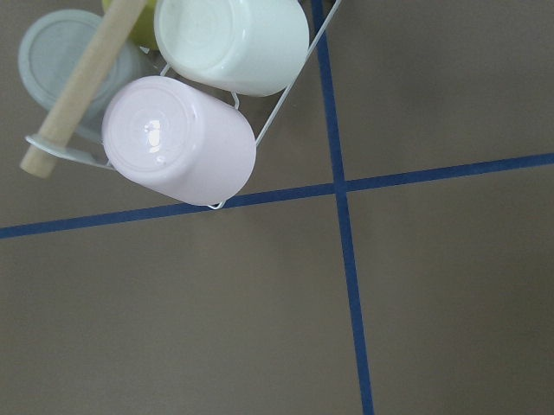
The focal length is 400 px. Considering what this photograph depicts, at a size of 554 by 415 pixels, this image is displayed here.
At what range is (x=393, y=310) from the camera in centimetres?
36.4

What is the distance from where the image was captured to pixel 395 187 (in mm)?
361

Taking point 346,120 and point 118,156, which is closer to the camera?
point 118,156

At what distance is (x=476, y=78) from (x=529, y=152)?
8.1cm

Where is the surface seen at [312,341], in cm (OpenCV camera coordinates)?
(3.2, 12.1, 36.8)

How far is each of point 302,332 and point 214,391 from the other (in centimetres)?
9.9

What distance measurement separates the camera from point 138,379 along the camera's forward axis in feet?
1.235

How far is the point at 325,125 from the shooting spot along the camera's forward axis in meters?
0.363

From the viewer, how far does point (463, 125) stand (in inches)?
14.07

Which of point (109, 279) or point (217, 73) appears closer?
point (217, 73)

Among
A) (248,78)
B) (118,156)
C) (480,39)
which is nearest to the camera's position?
(118,156)

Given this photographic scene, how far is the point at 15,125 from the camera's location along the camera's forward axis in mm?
377

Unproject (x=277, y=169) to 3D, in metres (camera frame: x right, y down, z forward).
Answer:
(0.000, -0.037, 0.366)

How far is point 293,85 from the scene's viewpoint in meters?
0.363

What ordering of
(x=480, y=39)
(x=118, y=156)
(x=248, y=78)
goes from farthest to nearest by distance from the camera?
1. (x=480, y=39)
2. (x=248, y=78)
3. (x=118, y=156)

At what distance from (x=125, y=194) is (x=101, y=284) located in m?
0.088

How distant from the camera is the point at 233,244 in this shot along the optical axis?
1.212ft

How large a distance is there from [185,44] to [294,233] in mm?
198

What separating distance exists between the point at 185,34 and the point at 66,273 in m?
0.269

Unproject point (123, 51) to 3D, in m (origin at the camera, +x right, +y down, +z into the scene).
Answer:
(-0.084, -0.087, 0.220)

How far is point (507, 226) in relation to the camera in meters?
0.357

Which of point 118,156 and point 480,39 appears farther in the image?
point 480,39

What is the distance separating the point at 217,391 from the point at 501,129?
13.77 inches
